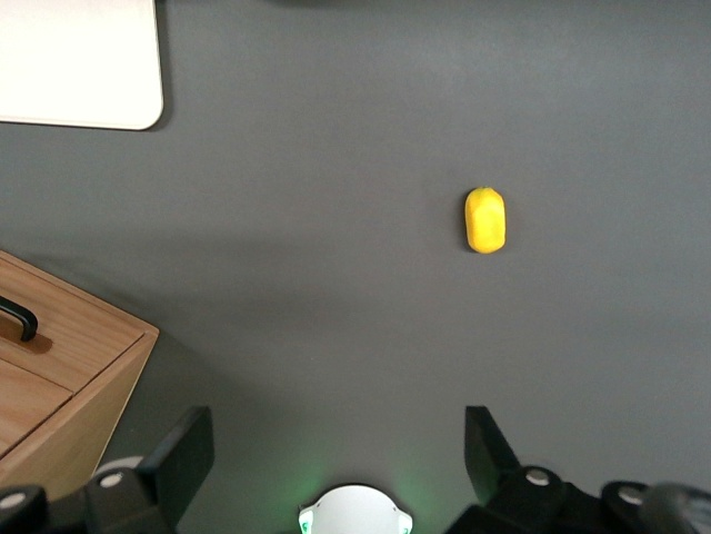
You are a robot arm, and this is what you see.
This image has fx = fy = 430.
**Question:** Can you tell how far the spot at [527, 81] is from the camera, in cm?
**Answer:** Approximately 49.5cm.

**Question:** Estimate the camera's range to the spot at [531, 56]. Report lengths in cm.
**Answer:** Approximately 48.6cm.

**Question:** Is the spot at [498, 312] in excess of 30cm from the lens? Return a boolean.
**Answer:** True

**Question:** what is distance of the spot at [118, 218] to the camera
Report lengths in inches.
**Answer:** Approximately 21.8in.

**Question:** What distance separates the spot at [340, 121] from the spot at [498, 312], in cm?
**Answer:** Approximately 32.8cm.

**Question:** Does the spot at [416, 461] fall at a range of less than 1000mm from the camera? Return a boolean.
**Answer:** True

